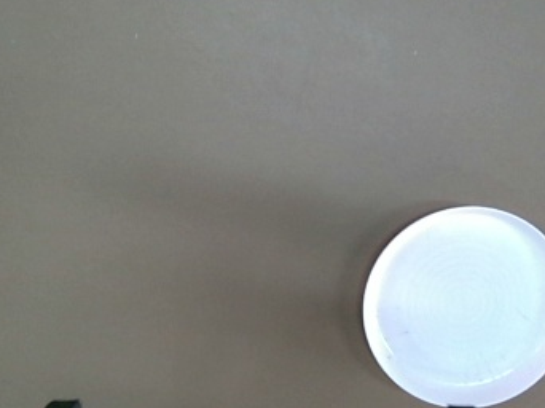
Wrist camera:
Q: What's the z-distance of pixel (117, 276) from the camera? Roughly is fine.
A: Roughly 576 mm.
Q: what depth is pixel (477, 158) at
Roughly is fine.
A: Roughly 534 mm.
Q: Work out how far pixel (198, 110) is from the pink plate at pixel (469, 306). Roughly is fine.
A: Roughly 299 mm.
Q: If you measured straight from pixel (496, 32) to pixel (515, 158) with a ruler, what would you get? Roughly is fine.
A: Roughly 111 mm.
